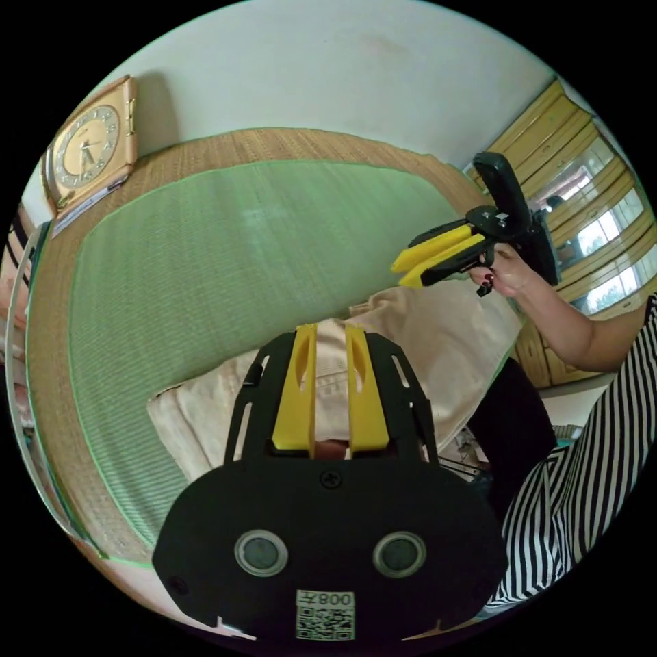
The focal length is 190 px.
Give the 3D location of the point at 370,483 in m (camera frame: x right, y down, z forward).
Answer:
(0.011, 0.043, 0.046)

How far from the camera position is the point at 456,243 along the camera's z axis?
0.168m

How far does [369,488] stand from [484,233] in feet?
0.822

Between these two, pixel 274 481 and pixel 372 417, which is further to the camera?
pixel 372 417

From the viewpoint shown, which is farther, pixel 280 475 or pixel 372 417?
pixel 372 417

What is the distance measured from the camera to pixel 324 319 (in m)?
0.261

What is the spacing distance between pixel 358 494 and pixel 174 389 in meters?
0.236

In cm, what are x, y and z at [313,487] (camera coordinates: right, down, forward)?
(-0.5, 4.3, 4.5)

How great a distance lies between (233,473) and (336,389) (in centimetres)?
18.0

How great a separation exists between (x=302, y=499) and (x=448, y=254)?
214 millimetres

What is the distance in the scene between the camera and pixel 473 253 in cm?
15.3

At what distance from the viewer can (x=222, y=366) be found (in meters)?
0.201

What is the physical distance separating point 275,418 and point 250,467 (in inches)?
0.91

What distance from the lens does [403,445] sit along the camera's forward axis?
61mm

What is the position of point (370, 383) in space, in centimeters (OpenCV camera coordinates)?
(1.7, 2.1, 8.4)

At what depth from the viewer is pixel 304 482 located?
1.80 inches

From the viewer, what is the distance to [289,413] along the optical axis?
0.072m

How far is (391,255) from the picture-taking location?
33.9cm

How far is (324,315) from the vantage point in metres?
0.263

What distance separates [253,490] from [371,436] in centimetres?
4.4
